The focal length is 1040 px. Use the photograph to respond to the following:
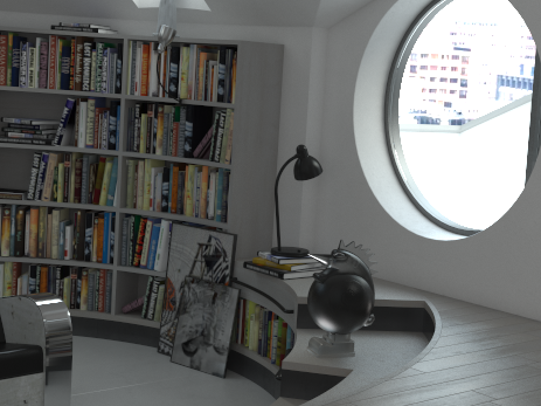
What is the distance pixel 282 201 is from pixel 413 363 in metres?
2.52

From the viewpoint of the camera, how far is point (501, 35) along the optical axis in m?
34.6

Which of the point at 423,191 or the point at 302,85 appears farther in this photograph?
the point at 423,191

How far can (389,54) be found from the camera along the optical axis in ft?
20.8

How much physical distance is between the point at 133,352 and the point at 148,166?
122 centimetres

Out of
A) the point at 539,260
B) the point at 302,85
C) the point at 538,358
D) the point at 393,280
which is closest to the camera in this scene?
the point at 538,358

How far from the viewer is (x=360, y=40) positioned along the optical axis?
6.24 meters

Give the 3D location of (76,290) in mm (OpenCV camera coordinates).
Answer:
(-1317, 598, 7292)

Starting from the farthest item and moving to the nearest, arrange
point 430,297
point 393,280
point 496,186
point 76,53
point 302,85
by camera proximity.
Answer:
point 496,186 > point 76,53 > point 302,85 > point 393,280 > point 430,297

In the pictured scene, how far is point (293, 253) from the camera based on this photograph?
20.0 feet

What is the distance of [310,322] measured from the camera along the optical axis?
5558 mm

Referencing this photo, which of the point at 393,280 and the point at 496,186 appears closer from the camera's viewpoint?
the point at 393,280

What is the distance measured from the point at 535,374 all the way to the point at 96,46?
412cm

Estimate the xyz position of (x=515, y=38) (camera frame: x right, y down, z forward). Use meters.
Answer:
(8.33, -5.61, 34.51)

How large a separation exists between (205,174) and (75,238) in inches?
43.2

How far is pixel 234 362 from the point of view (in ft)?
21.5

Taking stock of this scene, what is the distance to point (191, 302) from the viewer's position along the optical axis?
666 centimetres

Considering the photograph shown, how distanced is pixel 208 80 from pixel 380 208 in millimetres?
1432

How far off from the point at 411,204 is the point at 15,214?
2755 millimetres

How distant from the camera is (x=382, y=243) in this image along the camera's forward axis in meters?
6.13

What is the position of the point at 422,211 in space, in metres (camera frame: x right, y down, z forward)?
(0.92, 0.05, 6.22)

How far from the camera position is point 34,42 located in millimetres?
7379

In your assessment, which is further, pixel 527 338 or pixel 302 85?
pixel 302 85
